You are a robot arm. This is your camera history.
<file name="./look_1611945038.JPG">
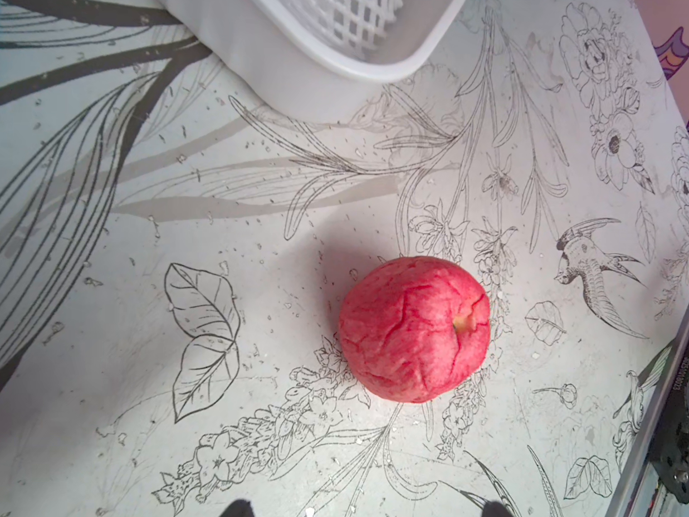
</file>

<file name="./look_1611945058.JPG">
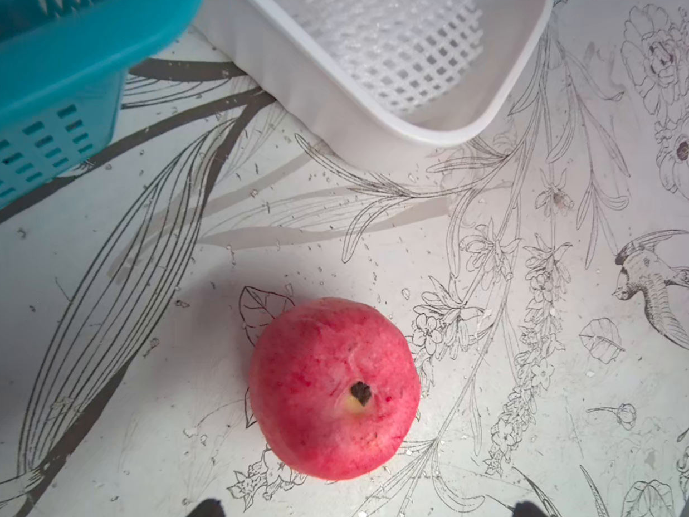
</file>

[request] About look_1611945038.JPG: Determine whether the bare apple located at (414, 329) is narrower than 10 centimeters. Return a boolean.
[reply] True
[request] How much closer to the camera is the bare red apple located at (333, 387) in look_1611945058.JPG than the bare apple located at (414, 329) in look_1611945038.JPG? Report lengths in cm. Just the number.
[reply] 2.3
